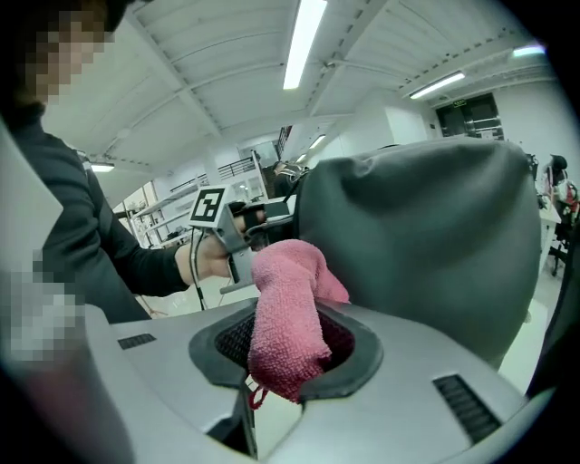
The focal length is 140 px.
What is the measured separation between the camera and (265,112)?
242.7 centimetres

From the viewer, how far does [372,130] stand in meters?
2.49

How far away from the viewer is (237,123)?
252.9 cm

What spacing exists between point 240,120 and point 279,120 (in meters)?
0.88

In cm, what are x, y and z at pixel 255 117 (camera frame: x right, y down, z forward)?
(-67.5, -248.4, 248.2)

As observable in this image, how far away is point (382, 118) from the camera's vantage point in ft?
6.77

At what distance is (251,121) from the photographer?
2.58 metres

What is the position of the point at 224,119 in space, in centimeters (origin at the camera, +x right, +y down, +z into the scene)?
(-122.5, -221.1, 215.3)

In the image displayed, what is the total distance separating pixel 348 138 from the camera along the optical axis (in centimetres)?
336.1

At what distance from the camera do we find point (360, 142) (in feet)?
9.94

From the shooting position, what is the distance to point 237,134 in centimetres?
264.4

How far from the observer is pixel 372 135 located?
2538mm

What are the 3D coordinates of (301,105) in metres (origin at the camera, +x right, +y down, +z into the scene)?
(0.347, -2.779, 2.426)
